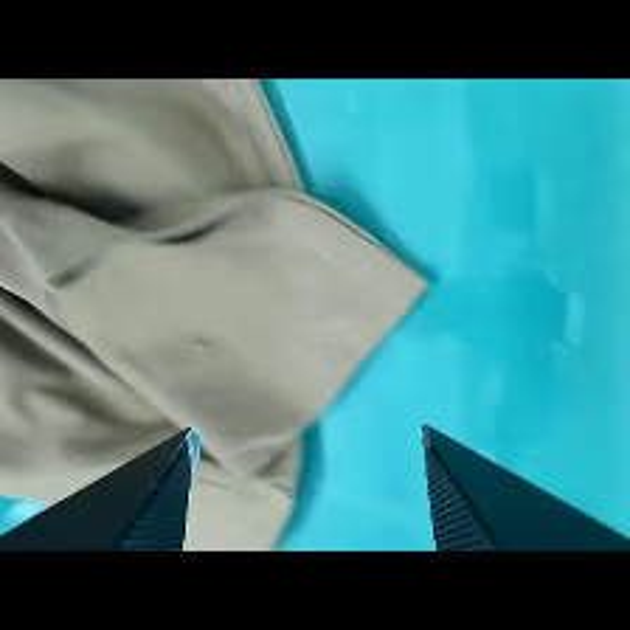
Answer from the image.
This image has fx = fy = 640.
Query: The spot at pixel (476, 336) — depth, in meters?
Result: 0.296
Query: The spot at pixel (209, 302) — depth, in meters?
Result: 0.323
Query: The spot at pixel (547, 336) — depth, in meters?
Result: 0.288
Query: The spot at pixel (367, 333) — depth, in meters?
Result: 0.306
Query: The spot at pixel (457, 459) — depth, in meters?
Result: 0.153
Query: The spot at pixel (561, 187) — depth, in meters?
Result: 0.273
